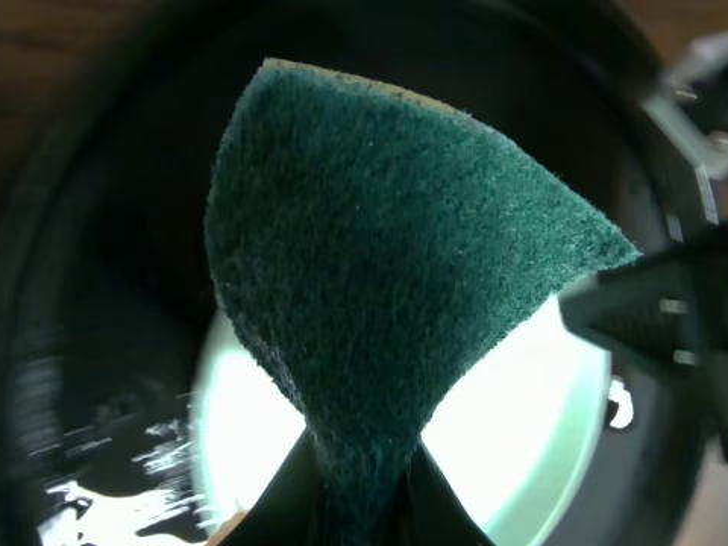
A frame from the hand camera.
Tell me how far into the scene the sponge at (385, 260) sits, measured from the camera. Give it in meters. The depth is 0.076 meters.
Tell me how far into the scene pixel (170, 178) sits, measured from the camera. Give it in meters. The depth is 0.157 meters.
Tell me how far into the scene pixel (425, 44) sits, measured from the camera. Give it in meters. The depth is 0.195 meters.
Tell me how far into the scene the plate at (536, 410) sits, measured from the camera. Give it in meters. The depth is 0.244 meters.
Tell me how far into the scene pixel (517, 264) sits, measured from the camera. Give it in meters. The depth is 0.080 meters.
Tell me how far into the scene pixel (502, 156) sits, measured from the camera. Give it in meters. The depth is 0.083 meters.
